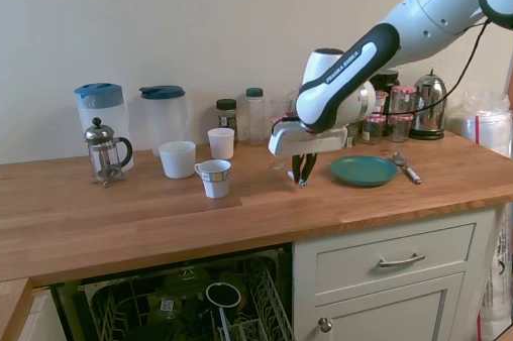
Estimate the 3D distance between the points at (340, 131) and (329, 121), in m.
0.22
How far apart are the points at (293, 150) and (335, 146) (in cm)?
11.9
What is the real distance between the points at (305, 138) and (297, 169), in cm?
9.3
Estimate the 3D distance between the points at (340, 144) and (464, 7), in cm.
47.2
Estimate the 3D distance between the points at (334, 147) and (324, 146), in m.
0.03
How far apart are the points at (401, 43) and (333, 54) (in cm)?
21.0
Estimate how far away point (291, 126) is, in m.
0.93
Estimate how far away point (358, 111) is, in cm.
81.2
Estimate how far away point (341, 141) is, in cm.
100.8
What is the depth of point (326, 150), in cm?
100.6
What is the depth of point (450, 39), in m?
0.65
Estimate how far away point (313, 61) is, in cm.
85.0
